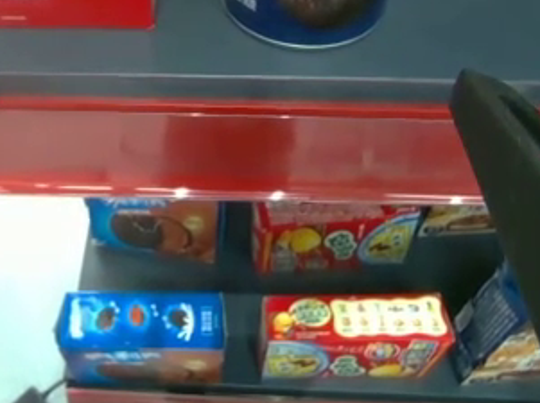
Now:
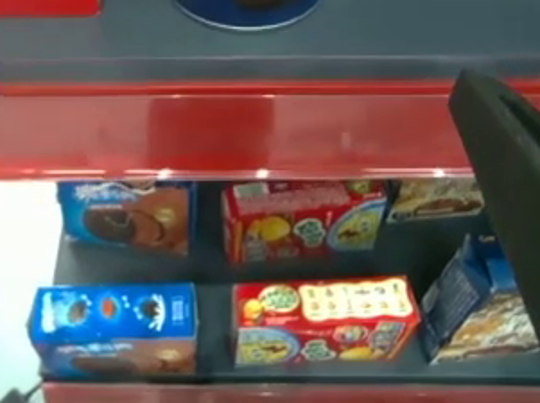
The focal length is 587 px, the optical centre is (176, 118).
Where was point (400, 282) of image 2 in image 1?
[435, 300]
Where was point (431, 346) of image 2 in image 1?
[463, 366]
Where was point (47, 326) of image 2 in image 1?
[75, 332]
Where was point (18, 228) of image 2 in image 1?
[45, 230]
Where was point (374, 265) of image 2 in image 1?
[404, 280]
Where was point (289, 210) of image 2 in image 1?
[321, 222]
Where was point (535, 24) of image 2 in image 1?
out of view
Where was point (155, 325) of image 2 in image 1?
[183, 334]
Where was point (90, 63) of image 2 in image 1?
[145, 79]
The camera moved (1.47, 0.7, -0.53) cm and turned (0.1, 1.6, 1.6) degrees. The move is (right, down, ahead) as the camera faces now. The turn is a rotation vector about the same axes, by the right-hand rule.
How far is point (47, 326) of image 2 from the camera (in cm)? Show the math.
Match in image 1: (75, 332)
Lens distortion: small
Without the rotation = (75, 332) rotated by (-0.1, -1.6, -1.6) degrees = (64, 337)
Shift in x = 64 − 47 = 17 px
Pixels from centre = 64 − 176 = -112 px
Depth = (focal length × move right − pixels from centre × move ahead) ÷ shift = (587 × 1.47 − (-112) × (-0.53)) ÷ 17 = (862.89 − 59.36) ÷ 17 = 803.53 ÷ 17 = 47.3 cm
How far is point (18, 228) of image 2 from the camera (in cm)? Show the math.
Match in image 1: (45, 230)
Lens distortion: small
Without the rotation = (45, 230) rotated by (-0.1, -1.6, -1.6) degrees = (31, 236)
Shift in x = 31 − 18 = 13 px
Pixels from centre = 31 − 176 = -145 px
Depth = (focal length × move right − pixels from centre × move ahead) ÷ shift = (587 × 1.47 − (-145) × (-0.53)) ÷ 13 = (862.89 − 76.85) ÷ 13 = 786.04 ÷ 13 = 60.5 cm
